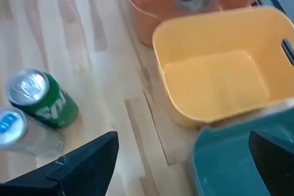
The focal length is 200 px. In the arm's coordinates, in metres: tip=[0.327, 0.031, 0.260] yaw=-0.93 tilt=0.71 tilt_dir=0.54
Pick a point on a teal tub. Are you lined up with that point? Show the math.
Teal tub: pixel (235, 166)
Spot straight below the gripper: (164, 168)
Error right in the picture ~ 0.138 m
Error up in the picture ~ 0.003 m
Picture right, in the arm's axes = (cos(yaw), sin(yaw)) = (cos(-0.93), sin(-0.93)) = (0.598, -0.802)
Picture up, in the arm's axes = (-sin(yaw), cos(yaw)) = (0.802, 0.598)
Move = error right * picture right + error up * picture up = 0.138 * (0.598, -0.802) + 0.003 * (0.802, 0.598) = (0.085, -0.109) m
New position = tip + move = (0.327, 0.031) + (0.085, -0.109) = (0.412, -0.078) m
Length of the move = sqrt(0.085**2 + (-0.109)**2) = 0.138 m
Lined up (within 0.02 m)? 0.138 >= 0.02, so no
